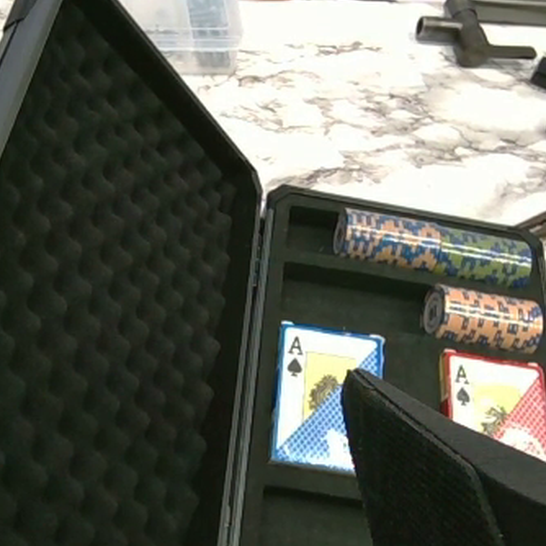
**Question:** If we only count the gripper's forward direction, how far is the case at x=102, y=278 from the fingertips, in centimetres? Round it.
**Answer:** 15 centimetres in the pointing direction.

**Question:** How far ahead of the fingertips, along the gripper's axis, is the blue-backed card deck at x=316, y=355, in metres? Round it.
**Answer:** 0.15 metres along the approach axis.

